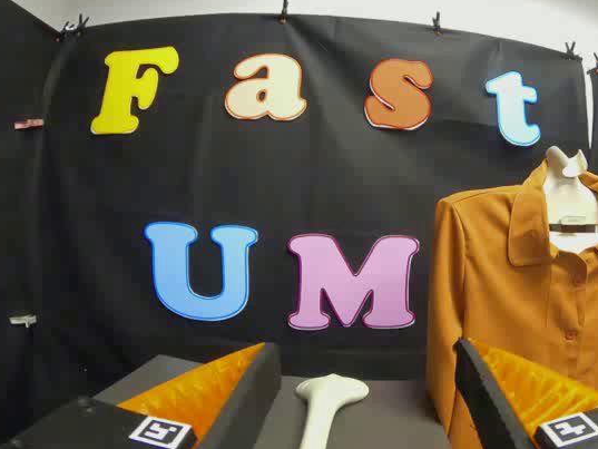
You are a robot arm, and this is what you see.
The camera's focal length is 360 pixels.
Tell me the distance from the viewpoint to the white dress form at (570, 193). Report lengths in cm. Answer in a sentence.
The estimated depth of the white dress form at (570, 193) from the camera is 44.5 cm.
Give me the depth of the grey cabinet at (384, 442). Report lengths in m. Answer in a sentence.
The camera sees the grey cabinet at (384, 442) at a depth of 0.422 m.
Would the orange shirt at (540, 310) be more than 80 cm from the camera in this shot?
No
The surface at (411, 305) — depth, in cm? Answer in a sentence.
The distance between the lens and the surface at (411, 305) is 99.5 cm.
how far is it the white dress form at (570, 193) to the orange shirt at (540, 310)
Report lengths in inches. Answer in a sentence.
As the crow flies, the white dress form at (570, 193) to the orange shirt at (540, 310) is 8.4 in.
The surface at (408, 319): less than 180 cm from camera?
Yes
